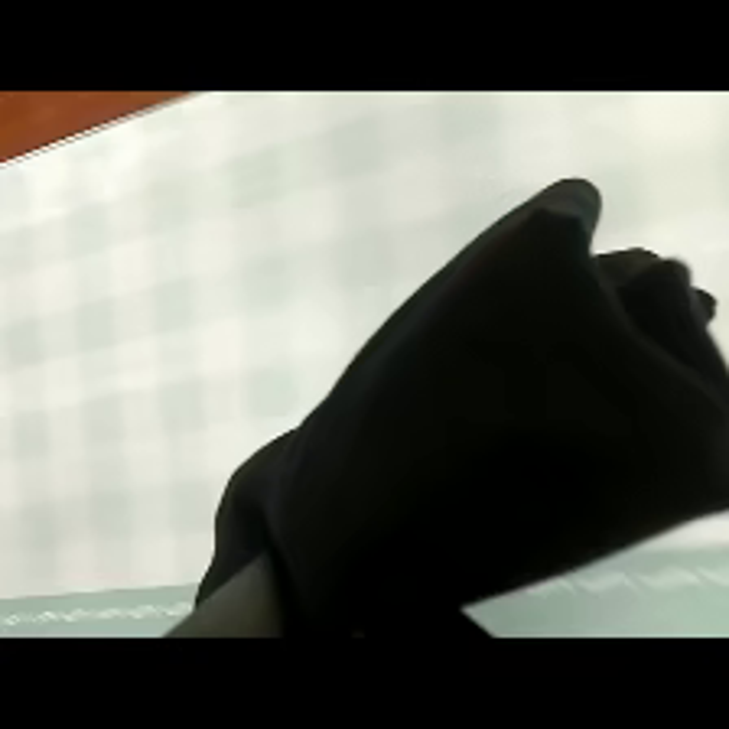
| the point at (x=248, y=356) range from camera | 54.4 centimeters |
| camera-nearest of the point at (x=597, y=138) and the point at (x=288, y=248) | the point at (x=597, y=138) |
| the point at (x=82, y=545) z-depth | 61.0 centimeters |
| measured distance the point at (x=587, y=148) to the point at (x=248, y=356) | 26.1 centimeters |
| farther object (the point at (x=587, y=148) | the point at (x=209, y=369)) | the point at (x=209, y=369) |
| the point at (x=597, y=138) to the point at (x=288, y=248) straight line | 20.9 centimeters |
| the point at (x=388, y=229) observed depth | 49.6 centimeters |
